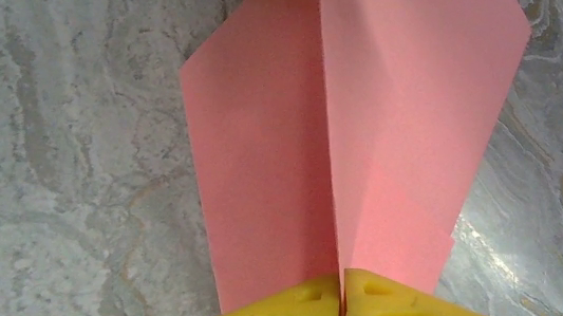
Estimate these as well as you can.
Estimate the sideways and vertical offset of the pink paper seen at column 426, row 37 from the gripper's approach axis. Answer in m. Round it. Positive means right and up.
[0.03, 0.04]

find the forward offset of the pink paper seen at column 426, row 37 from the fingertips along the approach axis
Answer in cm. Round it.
8

